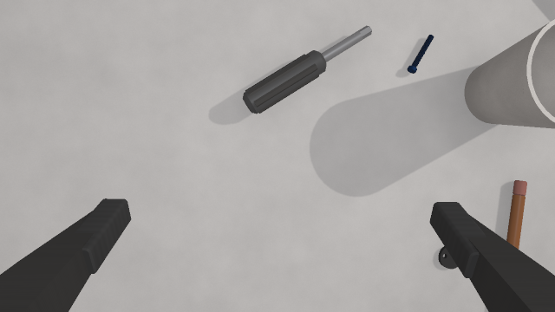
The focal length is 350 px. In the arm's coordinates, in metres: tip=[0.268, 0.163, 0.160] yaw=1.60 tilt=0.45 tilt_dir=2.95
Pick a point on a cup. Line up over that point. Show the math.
Cup: pixel (512, 83)
Spot straight below the gripper: (258, 178)
Offset right in the image ~ 0.172 m
Offset up in the image ~ 0.070 m
Image right, in the arm's axes = (cos(yaw), sin(yaw)) = (cos(1.60), sin(1.60)) = (-0.029, 1.000)
Image up, in the arm's axes = (-sin(yaw), cos(yaw)) = (-1.000, -0.029)
Move = offset right * image right + offset up * image up = 0.172 * (-0.029, 1.000) + 0.070 * (-1.000, -0.029) = (-0.075, 0.170) m
Goal = tip + move = (0.268, 0.163) + (-0.075, 0.170) = (0.193, 0.333) m
Length of the move = sqrt((-0.075)**2 + 0.170**2) = 0.186 m
Lined up before moving (within 0.02 m)? 0.186 >= 0.02, so no
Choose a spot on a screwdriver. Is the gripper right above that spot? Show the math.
Screwdriver: pixel (297, 74)
Spot straight below the gripper: (258, 178)
Offset right in the image ~ 0.028 m
Offset up in the image ~ 0.082 m
Image right, in the arm's axes = (cos(yaw), sin(yaw)) = (cos(1.60), sin(1.60)) = (-0.029, 1.000)
Image up, in the arm's axes = (-sin(yaw), cos(yaw)) = (-1.000, -0.029)
Move = offset right * image right + offset up * image up = 0.028 * (-0.029, 1.000) + 0.082 * (-1.000, -0.029) = (-0.083, 0.026) m
Goal = tip + move = (0.268, 0.163) + (-0.083, 0.026) = (0.185, 0.189) m
Length of the move = sqrt((-0.083)**2 + 0.026**2) = 0.087 m
Lined up (within 0.02 m)? 0.087 >= 0.02, so no
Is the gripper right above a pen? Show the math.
Pen: pixel (517, 212)
Spot straight below the gripper: (258, 178)
Offset right in the image ~ 0.225 m
Offset up in the image ~ -0.030 m
Image right, in the arm's axes = (cos(yaw), sin(yaw)) = (cos(1.60), sin(1.60)) = (-0.029, 1.000)
Image up, in the arm's axes = (-sin(yaw), cos(yaw)) = (-1.000, -0.029)
Move = offset right * image right + offset up * image up = 0.225 * (-0.029, 1.000) + (-0.030) * (-1.000, -0.029) = (0.023, 0.226) m
Goal = tip + move = (0.268, 0.163) + (0.023, 0.226) = (0.291, 0.389) m
Length of the move = sqrt(0.023**2 + 0.226**2) = 0.227 m
Lined up (within 0.02 m)? 0.227 >= 0.02, so no
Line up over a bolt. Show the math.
Bolt: pixel (420, 55)
Spot straight below the gripper: (258, 178)
Offset right in the image ~ 0.137 m
Offset up in the image ~ 0.106 m
Image right, in the arm's axes = (cos(yaw), sin(yaw)) = (cos(1.60), sin(1.60)) = (-0.029, 1.000)
Image up, in the arm's axes = (-sin(yaw), cos(yaw)) = (-1.000, -0.029)
Move = offset right * image right + offset up * image up = 0.137 * (-0.029, 1.000) + 0.106 * (-1.000, -0.029) = (-0.110, 0.134) m
Goal = tip + move = (0.268, 0.163) + (-0.110, 0.134) = (0.158, 0.297) m
Length of the move = sqrt((-0.110)**2 + 0.134**2) = 0.173 m
Lined up before moving (within 0.02 m)? 0.173 >= 0.02, so no
